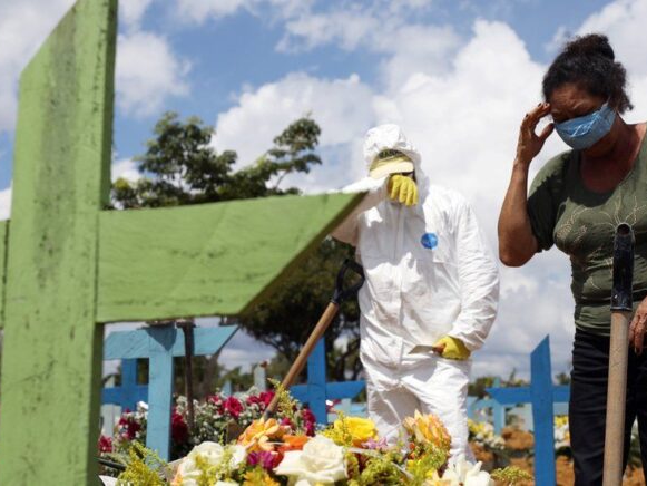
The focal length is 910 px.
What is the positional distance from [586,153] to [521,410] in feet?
35.7

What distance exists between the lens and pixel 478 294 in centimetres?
421

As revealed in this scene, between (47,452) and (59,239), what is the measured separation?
0.31m

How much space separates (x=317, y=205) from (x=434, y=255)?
316 cm

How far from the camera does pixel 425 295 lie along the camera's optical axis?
13.9 ft

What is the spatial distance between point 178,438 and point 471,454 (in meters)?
1.87

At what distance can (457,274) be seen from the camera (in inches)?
171

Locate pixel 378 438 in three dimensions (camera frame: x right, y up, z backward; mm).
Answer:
(132, -472, -2192)

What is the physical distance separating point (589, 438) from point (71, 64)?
83.0 inches

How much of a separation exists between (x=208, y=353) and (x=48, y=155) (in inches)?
147

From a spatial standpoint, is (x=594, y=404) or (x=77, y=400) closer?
(x=77, y=400)

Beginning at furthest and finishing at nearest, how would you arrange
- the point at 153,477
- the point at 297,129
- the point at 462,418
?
1. the point at 297,129
2. the point at 462,418
3. the point at 153,477

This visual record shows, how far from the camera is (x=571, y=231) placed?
9.41 feet

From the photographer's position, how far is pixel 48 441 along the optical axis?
50.8 inches

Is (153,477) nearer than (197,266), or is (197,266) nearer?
(197,266)

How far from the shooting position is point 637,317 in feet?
8.43

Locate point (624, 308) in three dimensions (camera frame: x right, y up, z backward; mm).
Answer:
(821, -178, -2479)

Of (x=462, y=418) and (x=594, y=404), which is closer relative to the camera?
(x=594, y=404)

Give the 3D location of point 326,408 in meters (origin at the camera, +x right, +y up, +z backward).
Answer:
(0.02, -1.22, -6.70)

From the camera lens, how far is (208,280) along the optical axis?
4.06ft

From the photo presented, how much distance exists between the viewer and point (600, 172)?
9.51 feet

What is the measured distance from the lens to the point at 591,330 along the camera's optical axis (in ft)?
9.31

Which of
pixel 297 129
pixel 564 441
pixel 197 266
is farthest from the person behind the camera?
pixel 297 129
